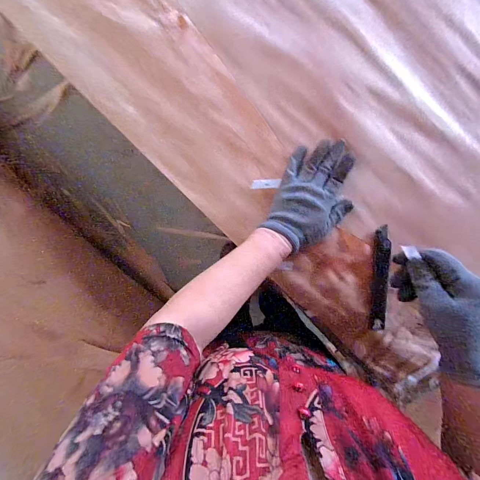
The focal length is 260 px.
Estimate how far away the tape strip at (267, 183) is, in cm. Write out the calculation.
Edges: (251, 185), (280, 183)
Real size ≈ 4.5 cm
Size in the image = √((280 - 251)² + (185 - 183)²) = 29 px
Depth = focal length · real size / size in the image = 260 · 4.5 / 29 = 40.3 cm
